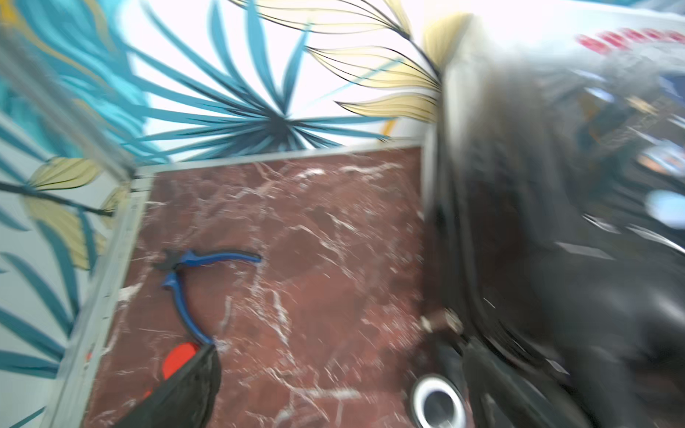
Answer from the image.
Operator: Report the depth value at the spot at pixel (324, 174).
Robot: 18.2 inches
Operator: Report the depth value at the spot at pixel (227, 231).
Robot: 15.6 inches
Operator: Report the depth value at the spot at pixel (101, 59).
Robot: 13.1 inches
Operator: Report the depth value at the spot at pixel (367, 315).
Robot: 13.4 inches
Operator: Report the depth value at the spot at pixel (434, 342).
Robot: 12.9 inches
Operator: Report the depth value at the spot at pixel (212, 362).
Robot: 3.5 inches
